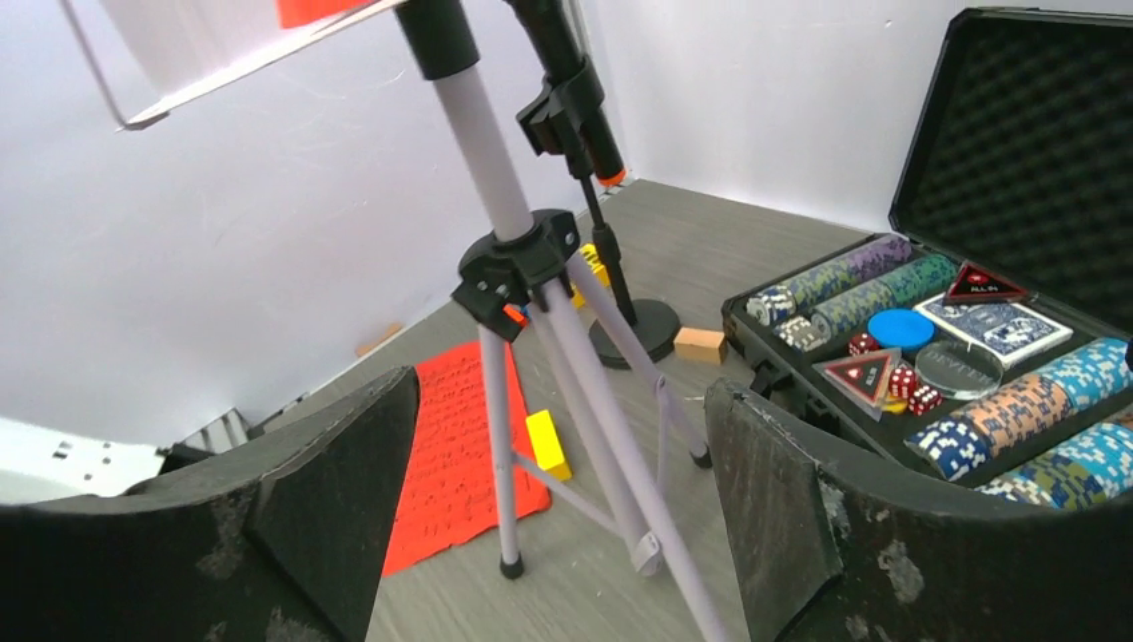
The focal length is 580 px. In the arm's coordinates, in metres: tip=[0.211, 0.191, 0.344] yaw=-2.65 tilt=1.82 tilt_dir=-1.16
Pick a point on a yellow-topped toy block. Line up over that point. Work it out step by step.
Yellow-topped toy block: at (540, 427)
Where the gripper would land: below the image
Offset right in the image ≈ -0.117 m
Offset up in the image ≈ 0.299 m
Image right, in the arm's axes = (cos(yaw), sin(yaw)) = (cos(-2.65), sin(-2.65)) = (-0.882, -0.472)
Image up, in the arm's axes = (-sin(yaw), cos(yaw)) = (0.472, -0.882)
Move = offset right × image right + offset up × image up = -0.117 × (-0.882, -0.472) + 0.299 × (0.472, -0.882) = (0.244, -0.208) m
New position = tip + move = (0.211, 0.191) + (0.244, -0.208) = (0.455, -0.017) m
Length of the move = √(0.244² + (-0.208)²) = 0.321 m
Already lined up (within 0.02 m)? 0.321 ≥ 0.02, so no
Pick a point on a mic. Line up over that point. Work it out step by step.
Mic: at (556, 60)
Where the gripper would land: below the image
Offset right in the image ≈ -0.010 m
Offset up in the image ≈ 0.420 m
Image right, in the arm's axes = (cos(yaw), sin(yaw)) = (cos(-2.65), sin(-2.65)) = (-0.882, -0.472)
Image up, in the arm's axes = (-sin(yaw), cos(yaw)) = (0.472, -0.882)
Move = offset right × image right + offset up × image up = -0.010 × (-0.882, -0.472) + 0.420 × (0.472, -0.882) = (0.207, -0.366) m
New position = tip + move = (0.211, 0.191) + (0.207, -0.366) = (0.418, -0.175) m
Length of the move = √(0.207² + (-0.366)²) = 0.420 m
Already lined up (within 0.02 m)? 0.420 ≥ 0.02, so no
